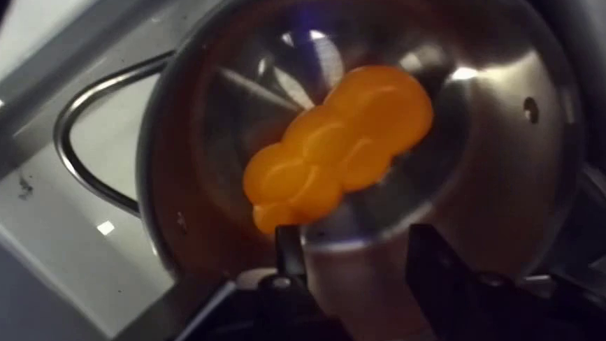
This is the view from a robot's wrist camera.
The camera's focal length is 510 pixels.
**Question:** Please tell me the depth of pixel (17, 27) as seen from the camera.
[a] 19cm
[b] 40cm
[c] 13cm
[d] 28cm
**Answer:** c

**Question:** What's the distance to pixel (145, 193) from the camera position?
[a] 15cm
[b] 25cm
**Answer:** a

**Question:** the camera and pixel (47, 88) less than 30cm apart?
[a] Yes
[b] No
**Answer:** a

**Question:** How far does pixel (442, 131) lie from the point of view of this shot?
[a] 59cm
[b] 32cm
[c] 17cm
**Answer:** c

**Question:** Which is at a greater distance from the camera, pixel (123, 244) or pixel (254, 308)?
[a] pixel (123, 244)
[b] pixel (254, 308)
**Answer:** a

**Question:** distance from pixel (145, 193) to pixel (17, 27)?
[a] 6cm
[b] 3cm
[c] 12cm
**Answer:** a

